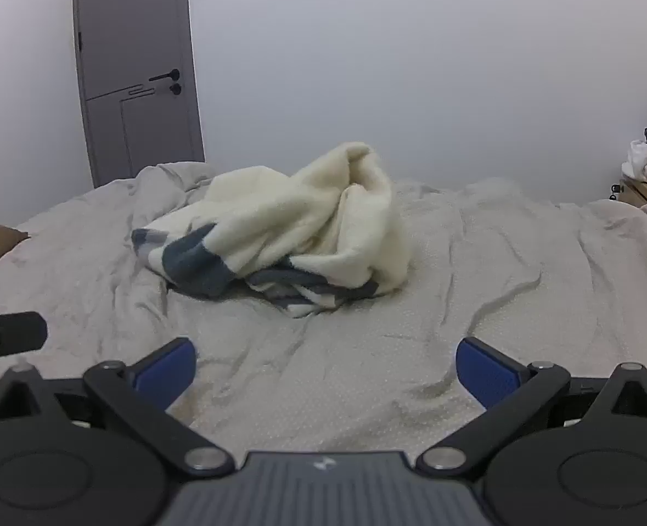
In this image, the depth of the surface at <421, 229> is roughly 678 mm.
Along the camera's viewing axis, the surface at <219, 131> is 1546 mm out.
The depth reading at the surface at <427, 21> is 1054 mm.
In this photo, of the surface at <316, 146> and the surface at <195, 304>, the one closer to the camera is the surface at <195, 304>.
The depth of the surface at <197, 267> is 488 mm.
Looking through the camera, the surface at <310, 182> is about 484 mm away.
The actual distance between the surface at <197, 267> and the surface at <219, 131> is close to 1210 mm.
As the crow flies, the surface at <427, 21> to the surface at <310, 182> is 907 mm.
